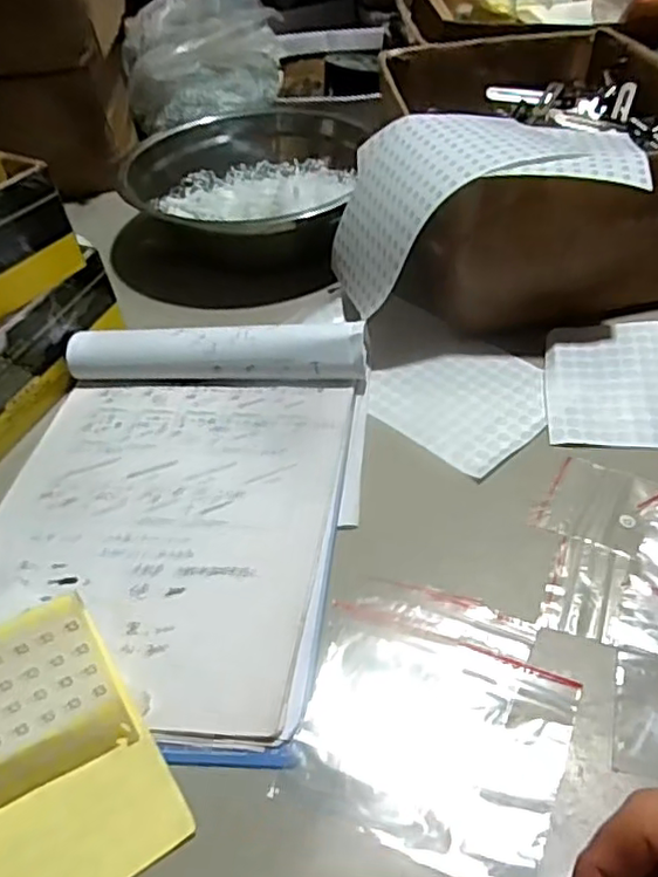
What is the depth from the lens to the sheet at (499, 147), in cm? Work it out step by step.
Edge pixels: (332, 269), (628, 136)
Actual size parallel to the image plane ~ 26.2 cm
Apparent size = sqrt((628 - 332)**2 + (269 - 136)**2) = 325 px
Focal length ~ 700 px
Distance = focal length * actual size / apparent size = 700 * 26.2 / 325 = 56.4 cm
